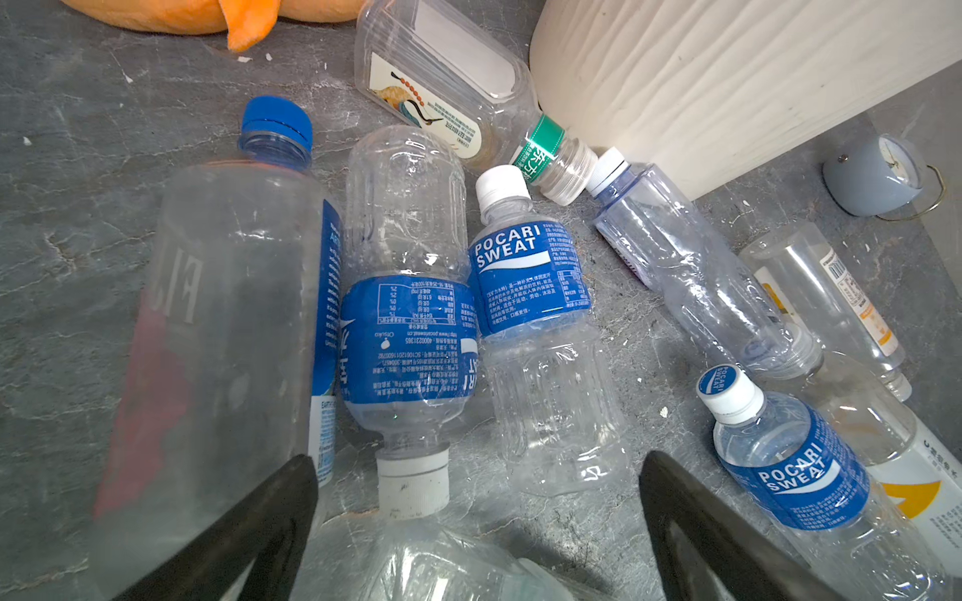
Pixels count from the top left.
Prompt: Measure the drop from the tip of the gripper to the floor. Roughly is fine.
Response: ~10 centimeters

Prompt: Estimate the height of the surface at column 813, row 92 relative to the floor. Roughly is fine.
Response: ~12 centimeters

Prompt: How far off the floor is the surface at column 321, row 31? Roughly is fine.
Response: ~0 centimeters

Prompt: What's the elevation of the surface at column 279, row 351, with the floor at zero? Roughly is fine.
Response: ~6 centimeters

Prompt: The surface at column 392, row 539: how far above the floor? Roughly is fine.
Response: ~0 centimeters

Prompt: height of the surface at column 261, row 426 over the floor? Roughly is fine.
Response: ~6 centimeters

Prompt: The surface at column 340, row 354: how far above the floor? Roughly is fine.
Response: ~5 centimeters

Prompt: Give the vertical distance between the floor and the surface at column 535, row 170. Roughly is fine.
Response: ~3 centimeters

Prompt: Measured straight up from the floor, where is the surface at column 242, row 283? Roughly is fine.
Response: ~6 centimeters

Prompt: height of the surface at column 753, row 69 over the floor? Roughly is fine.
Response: ~12 centimeters

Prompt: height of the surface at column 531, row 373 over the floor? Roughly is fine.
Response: ~5 centimeters

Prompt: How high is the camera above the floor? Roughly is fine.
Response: ~20 centimeters

